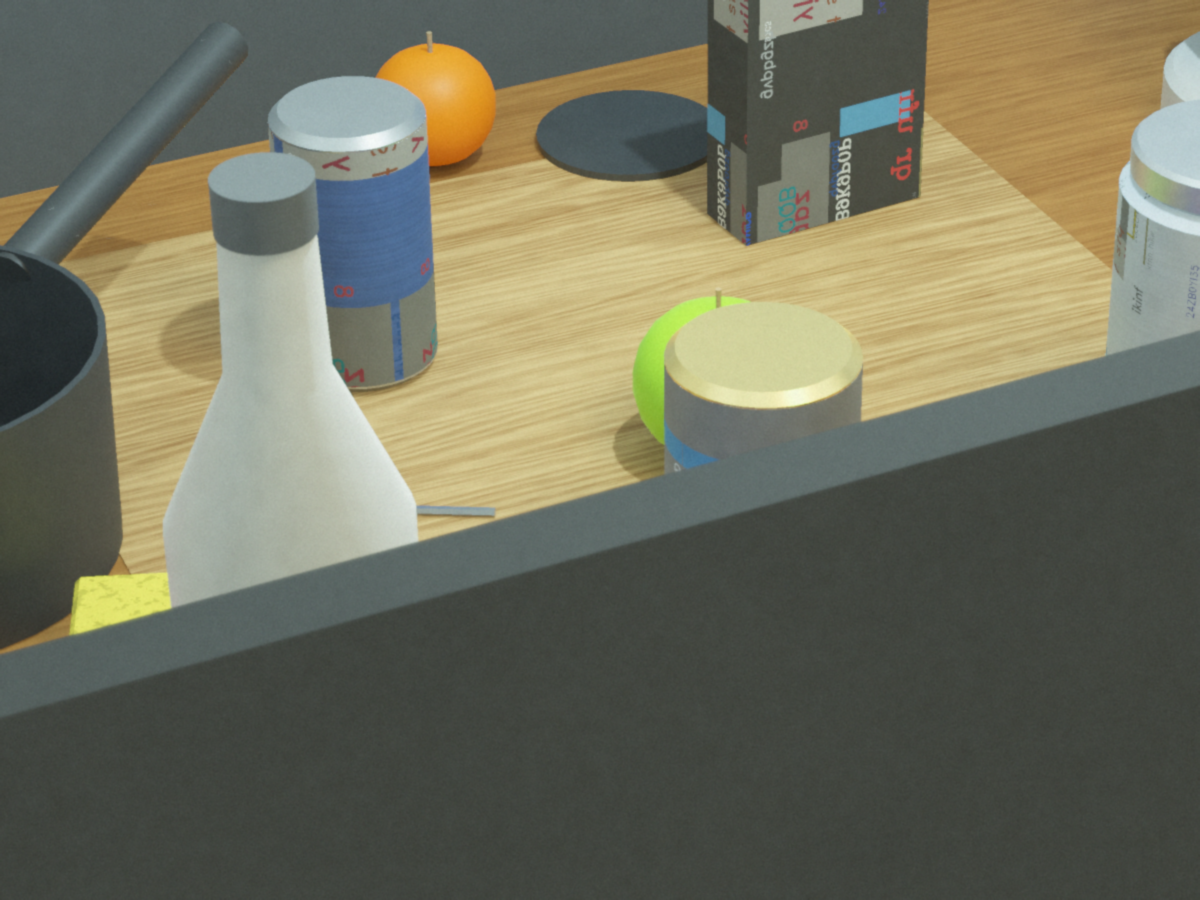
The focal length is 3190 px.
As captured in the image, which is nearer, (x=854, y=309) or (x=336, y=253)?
(x=336, y=253)

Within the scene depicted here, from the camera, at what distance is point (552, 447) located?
1.334 metres

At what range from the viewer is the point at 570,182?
1.534 m

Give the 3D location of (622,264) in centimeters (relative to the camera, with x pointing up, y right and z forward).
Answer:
(8.5, 1.0, 146.5)

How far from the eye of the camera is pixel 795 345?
118.5cm

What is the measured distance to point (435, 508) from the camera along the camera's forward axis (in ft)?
4.232

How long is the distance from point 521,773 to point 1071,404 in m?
0.145

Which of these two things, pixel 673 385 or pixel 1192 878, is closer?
pixel 1192 878

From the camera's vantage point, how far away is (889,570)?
689mm

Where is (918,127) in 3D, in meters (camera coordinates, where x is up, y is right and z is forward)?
(0.151, 0.149, 1.493)

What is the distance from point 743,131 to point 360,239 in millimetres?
210

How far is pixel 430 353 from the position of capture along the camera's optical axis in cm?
138.3

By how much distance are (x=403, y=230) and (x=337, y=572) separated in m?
0.701

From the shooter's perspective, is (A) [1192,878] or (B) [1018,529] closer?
(B) [1018,529]

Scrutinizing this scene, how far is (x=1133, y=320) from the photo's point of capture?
125.3 centimetres

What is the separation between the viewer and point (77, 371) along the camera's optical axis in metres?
1.291

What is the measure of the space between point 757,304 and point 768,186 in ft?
0.864
